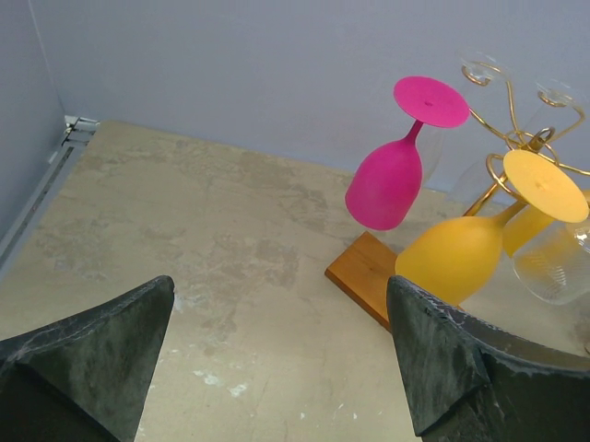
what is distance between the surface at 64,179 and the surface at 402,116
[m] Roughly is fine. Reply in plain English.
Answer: 0.60 meters or so.
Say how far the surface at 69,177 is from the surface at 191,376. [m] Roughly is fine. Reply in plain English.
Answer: Close to 0.38 meters.
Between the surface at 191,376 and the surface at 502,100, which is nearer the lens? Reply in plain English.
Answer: It looks like the surface at 191,376 is nearer.
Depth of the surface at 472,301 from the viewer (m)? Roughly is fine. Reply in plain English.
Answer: Roughly 0.63 meters from the viewpoint.
